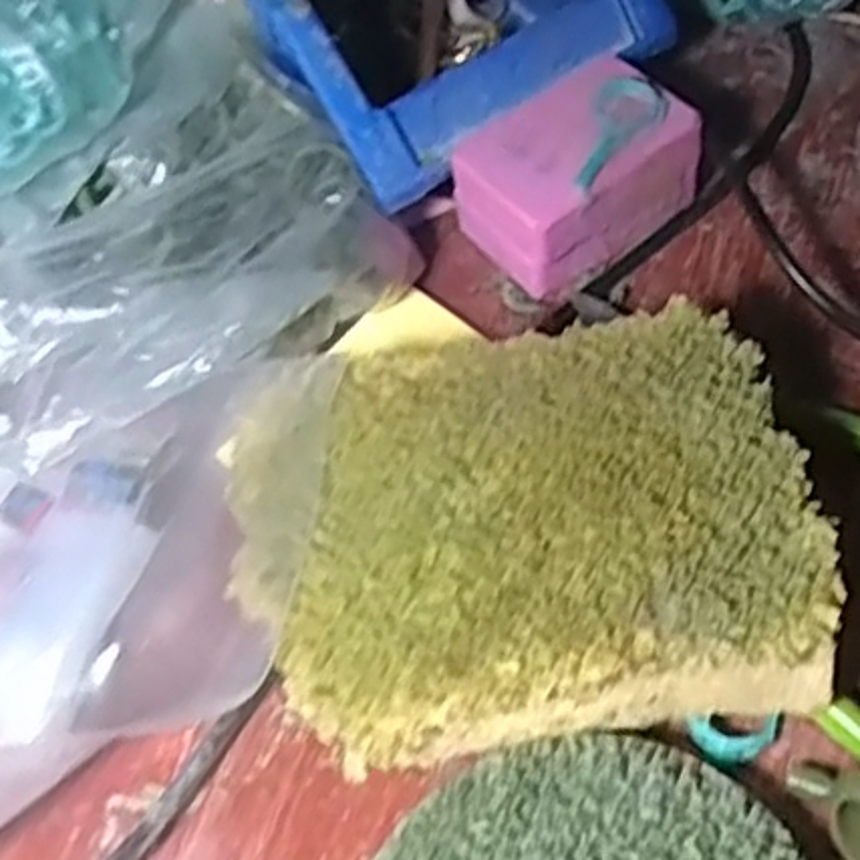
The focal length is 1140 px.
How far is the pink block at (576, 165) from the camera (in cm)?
36.1
